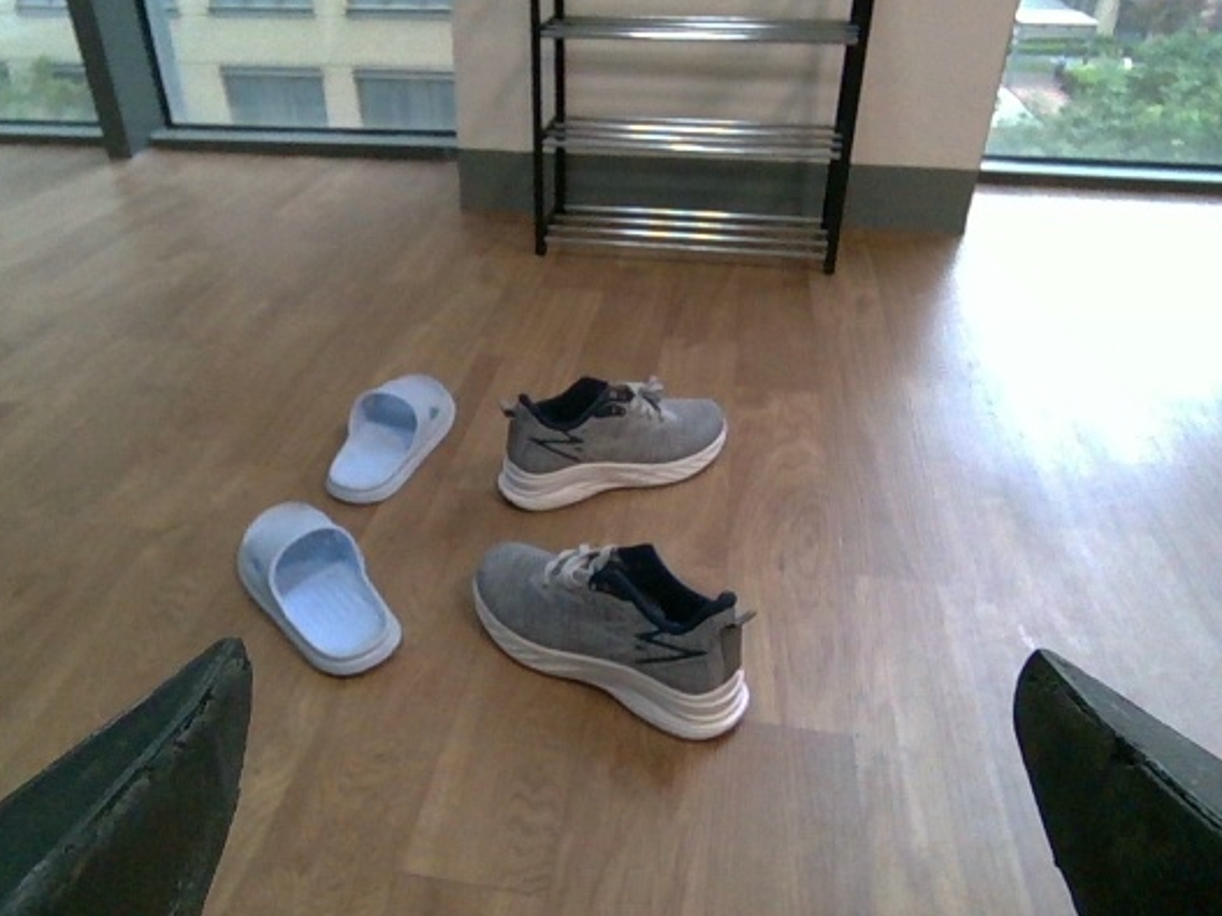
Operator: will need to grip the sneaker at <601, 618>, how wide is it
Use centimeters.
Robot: It measures about 12.1 cm.
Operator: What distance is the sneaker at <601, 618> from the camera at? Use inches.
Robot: Approximately 29.8 in.
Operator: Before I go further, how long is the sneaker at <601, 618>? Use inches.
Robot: Looks like 10.0 in.
